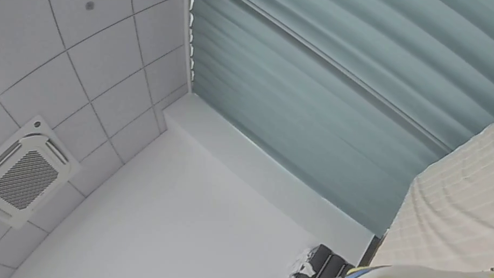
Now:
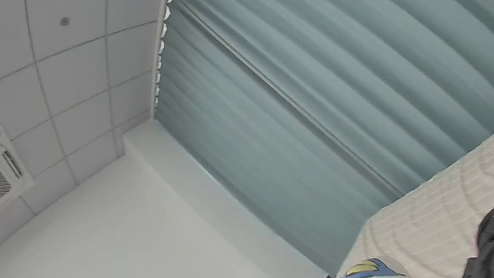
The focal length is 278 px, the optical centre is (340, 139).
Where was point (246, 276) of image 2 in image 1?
[295, 239]
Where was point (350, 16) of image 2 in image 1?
out of view
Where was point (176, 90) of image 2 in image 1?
[211, 62]
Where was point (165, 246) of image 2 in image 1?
[214, 215]
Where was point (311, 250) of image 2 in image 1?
[358, 211]
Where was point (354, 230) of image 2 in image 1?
[400, 189]
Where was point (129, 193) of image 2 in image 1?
[175, 167]
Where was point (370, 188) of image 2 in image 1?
[417, 144]
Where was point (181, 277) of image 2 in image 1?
[231, 244]
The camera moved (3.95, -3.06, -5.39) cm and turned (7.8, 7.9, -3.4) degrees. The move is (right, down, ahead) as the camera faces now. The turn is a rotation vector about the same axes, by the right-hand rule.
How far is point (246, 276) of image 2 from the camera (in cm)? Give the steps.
In image 1: (295, 239)
Lens distortion: too large to triangulate
Depth by eye ≈ 284.7 cm
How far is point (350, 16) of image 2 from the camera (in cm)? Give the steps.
In image 1: out of view, so can't triangulate
Depth by eye ≈ 152.2 cm
